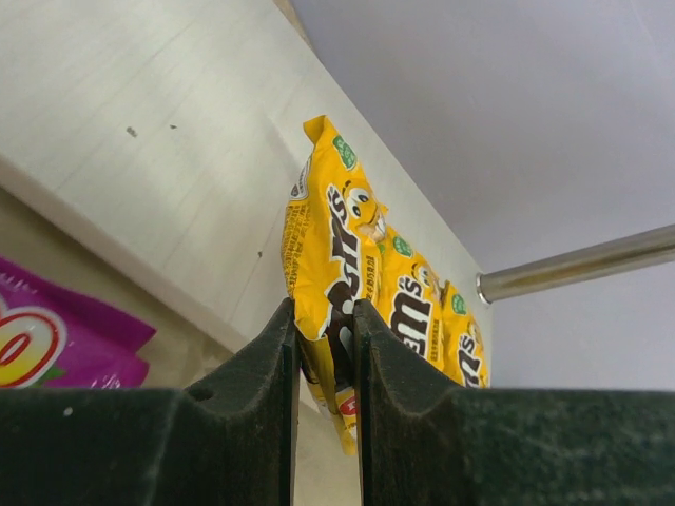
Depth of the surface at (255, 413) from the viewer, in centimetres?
Maybe 7.1 cm.
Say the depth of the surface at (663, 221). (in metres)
I'd say 0.400 m.
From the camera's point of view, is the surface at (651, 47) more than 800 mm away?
No.
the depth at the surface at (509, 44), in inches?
Roughly 15.3 in.
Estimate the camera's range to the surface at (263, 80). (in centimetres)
25.1 cm or so.
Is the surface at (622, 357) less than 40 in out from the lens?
Yes.
